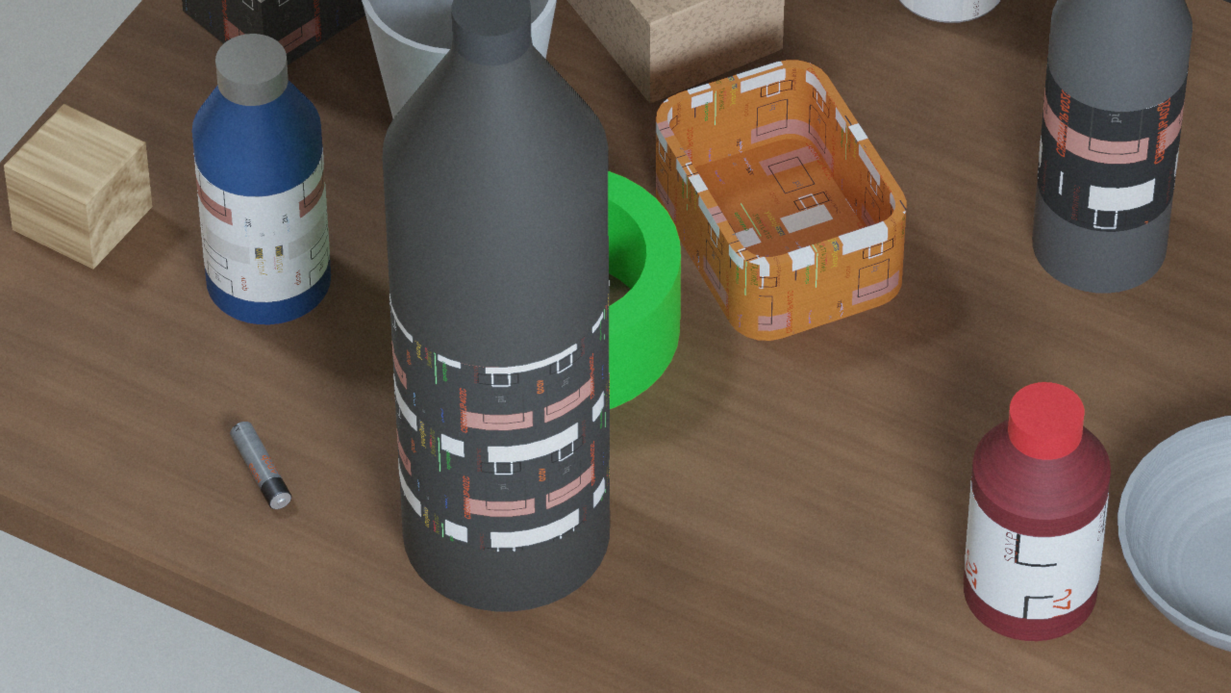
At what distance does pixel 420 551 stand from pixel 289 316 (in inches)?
6.24

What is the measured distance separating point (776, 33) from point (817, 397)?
210mm

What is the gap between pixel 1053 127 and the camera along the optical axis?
2180mm

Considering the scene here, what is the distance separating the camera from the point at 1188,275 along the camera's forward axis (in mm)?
2242

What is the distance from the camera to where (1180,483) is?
2142 millimetres

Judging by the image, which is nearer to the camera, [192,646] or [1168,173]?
[1168,173]

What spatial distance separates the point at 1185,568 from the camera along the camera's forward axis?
212.7 cm

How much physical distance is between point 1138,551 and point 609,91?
36.2 centimetres

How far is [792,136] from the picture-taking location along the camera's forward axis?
7.520ft

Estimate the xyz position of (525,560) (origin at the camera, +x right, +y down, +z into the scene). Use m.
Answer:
(-0.037, 0.088, 2.094)

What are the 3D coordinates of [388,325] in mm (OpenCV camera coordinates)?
(-100, -9, 2224)

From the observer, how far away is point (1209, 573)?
6.973 ft

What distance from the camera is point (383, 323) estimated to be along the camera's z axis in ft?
7.30

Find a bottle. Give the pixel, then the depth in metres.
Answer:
(261, 188), 2.159 metres

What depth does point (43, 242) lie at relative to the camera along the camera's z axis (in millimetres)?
2252

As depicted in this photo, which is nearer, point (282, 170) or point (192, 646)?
point (282, 170)

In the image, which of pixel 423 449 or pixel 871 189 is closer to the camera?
pixel 423 449

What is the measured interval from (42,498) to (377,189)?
0.742ft
